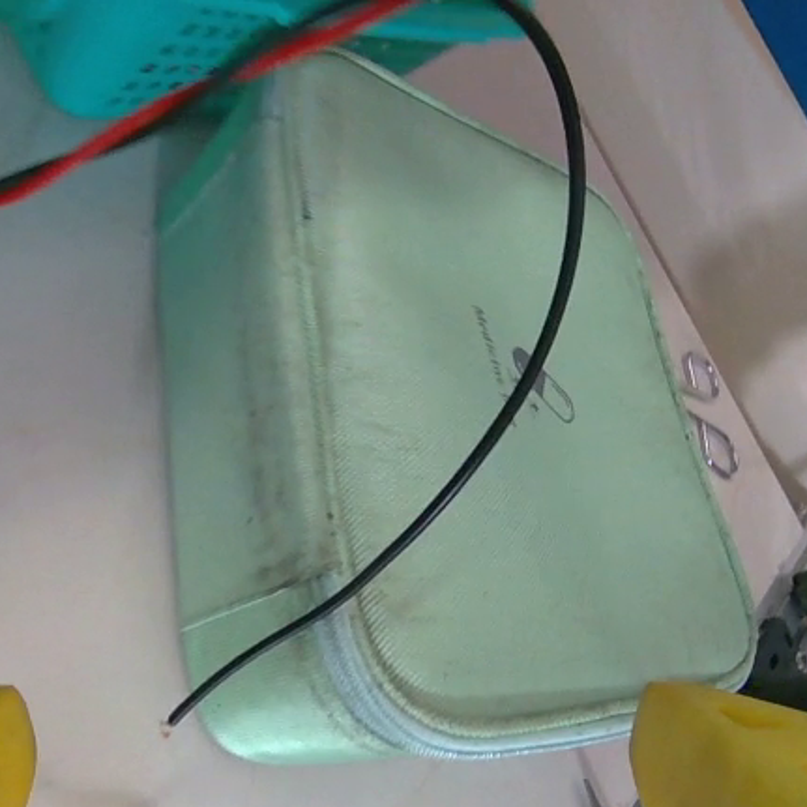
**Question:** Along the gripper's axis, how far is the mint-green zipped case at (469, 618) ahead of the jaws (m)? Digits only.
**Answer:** 0.10

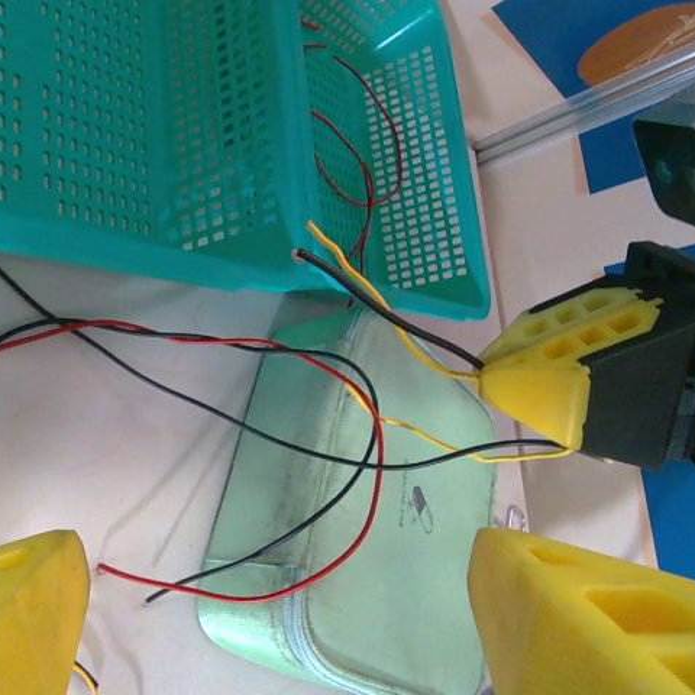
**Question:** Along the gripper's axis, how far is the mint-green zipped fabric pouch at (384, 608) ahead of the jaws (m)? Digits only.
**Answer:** 0.19

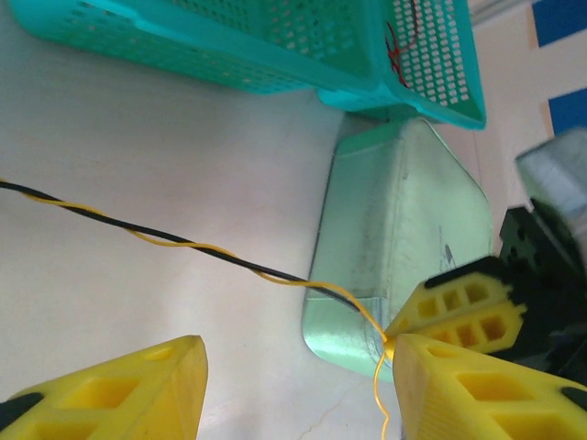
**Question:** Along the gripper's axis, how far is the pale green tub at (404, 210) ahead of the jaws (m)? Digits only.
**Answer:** 0.23

